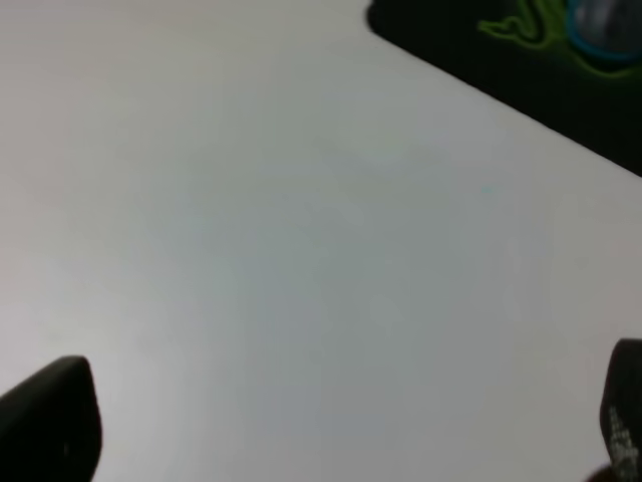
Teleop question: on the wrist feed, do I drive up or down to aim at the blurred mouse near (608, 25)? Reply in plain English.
Needs to go up.
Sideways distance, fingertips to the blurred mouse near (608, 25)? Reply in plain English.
From here, 7.6 inches right.
